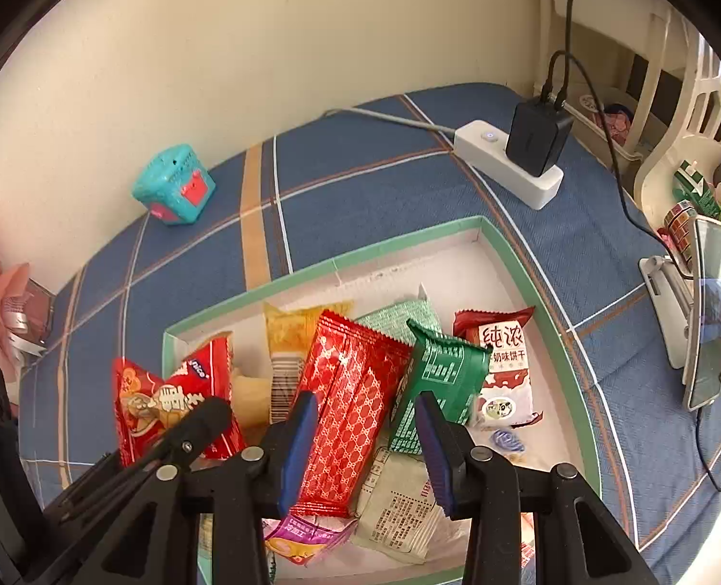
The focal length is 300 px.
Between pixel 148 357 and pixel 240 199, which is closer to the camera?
pixel 148 357

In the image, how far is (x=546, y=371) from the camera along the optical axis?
169 mm

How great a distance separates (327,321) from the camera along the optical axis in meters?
0.151

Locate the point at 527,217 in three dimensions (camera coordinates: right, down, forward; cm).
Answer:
(15.2, -7.2, 23.5)

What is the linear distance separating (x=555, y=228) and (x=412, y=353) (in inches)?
7.54

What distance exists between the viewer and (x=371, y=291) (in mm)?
229

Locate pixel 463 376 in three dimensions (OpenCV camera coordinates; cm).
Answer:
(5.3, 4.2, 13.9)

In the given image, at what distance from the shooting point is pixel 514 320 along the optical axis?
0.172 metres

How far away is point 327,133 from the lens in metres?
0.346

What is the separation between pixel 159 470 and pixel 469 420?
155 millimetres

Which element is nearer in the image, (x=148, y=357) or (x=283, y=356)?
(x=283, y=356)

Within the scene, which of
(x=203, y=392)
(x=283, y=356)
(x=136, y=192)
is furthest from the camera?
(x=136, y=192)

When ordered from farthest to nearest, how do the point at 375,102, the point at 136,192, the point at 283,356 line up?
the point at 375,102 > the point at 136,192 > the point at 283,356

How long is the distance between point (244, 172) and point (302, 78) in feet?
0.508

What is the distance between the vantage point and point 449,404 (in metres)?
0.141

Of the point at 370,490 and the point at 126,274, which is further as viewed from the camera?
the point at 126,274

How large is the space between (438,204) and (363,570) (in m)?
0.306

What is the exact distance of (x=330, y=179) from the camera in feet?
0.973

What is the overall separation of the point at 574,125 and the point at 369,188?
33.8 cm

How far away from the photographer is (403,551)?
129mm

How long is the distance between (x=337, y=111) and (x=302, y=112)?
0.049 m

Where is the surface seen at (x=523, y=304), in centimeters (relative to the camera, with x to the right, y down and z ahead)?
(11.6, 0.6, 18.8)

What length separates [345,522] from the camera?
13.6cm
